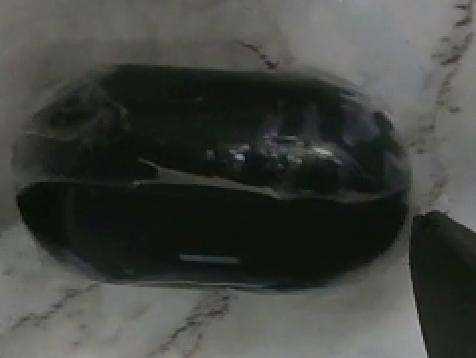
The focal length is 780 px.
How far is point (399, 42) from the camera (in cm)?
13.7
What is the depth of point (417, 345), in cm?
16.9
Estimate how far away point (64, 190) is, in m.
0.121
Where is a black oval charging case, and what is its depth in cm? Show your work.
Pixel: (164, 177)
Endpoints: (15, 169), (410, 185)
Size in the image = √((410 - 15)² + (185 - 169)²) = 395 px
Real size ≈ 6.4 cm
Distance = focal length × real size / size in the image = 780 × 6.4 / 395 = 12.6 cm
